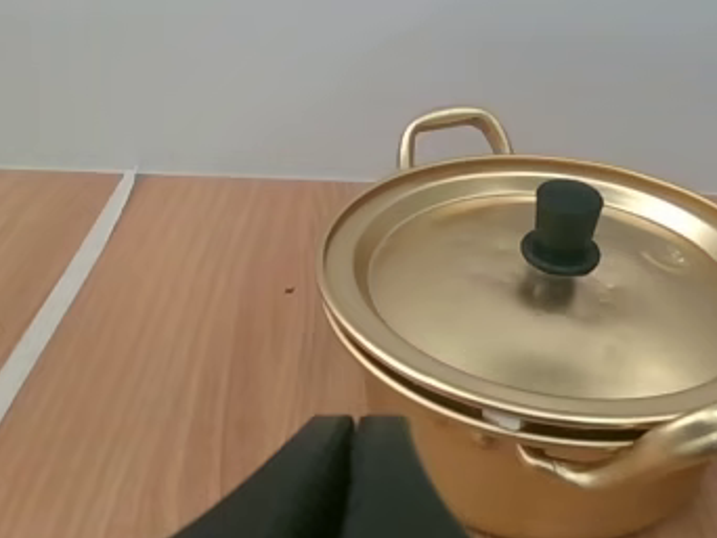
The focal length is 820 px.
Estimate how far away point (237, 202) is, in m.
0.468
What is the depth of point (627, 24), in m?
0.451
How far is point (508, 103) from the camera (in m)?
0.475
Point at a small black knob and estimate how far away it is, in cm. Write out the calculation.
Pixel: (558, 225)
Opposite edges: (557, 274), (570, 181)
Size in the image = sqrt((570 - 557)**2 + (274 - 181)**2) = 94 px
True size ~ 3.2 cm
Distance = focal length * true size / size in the image = 820 * 3.2 / 94 = 27.9 cm
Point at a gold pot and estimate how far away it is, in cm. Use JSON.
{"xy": [567, 495], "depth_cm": 24.8}
